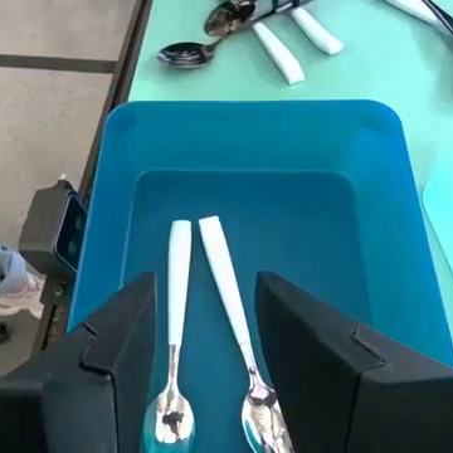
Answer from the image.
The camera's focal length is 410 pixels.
1. How far would the fingers have to move in a straight line to touch the dark teal tray at (116, 189)?
18.7 cm.
